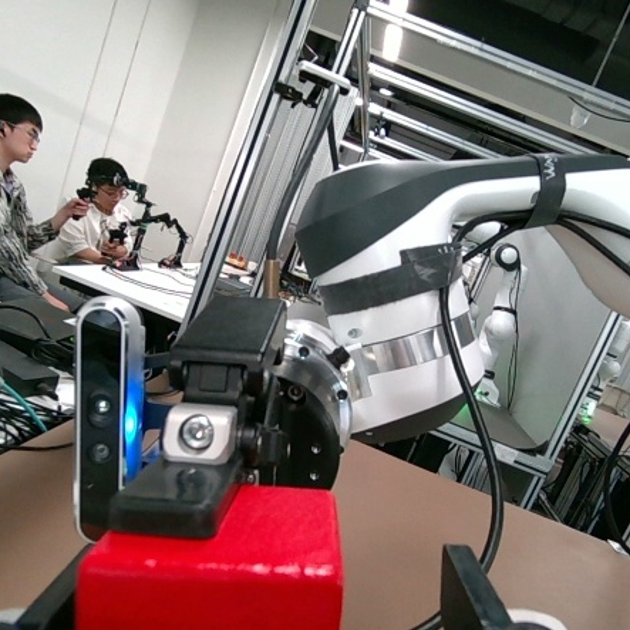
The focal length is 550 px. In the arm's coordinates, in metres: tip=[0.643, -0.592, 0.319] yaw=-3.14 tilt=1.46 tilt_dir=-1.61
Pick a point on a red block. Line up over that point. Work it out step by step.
Red block: at (241, 605)
Spot straight below the gripper: below the picture
Offset right in the picture ≈ -0.011 m
Offset up in the picture ≈ -0.053 m (measured parallel to the ground, though from here the point appears above the landing spot)
Picture right, in the arm's axes = (cos(yaw), sin(yaw)) = (cos(-3.14), sin(-3.14)) = (-1.000, -0.002)
Picture up, in the arm's axes = (-sin(yaw), cos(yaw)) = (0.002, -1.000)
Move = offset right × picture right + offset up × picture up = -0.011 × (-1.000, -0.002) + (-0.053) × (0.002, -1.000) = (0.011, 0.053) m
New position = tip + move = (0.643, -0.592) + (0.011, 0.053) = (0.654, -0.539) m
Distance to move = √(0.011² + 0.053²) = 0.054 m
Lined up before the move (within 0.02 m)? 0.054 ≥ 0.02, so no
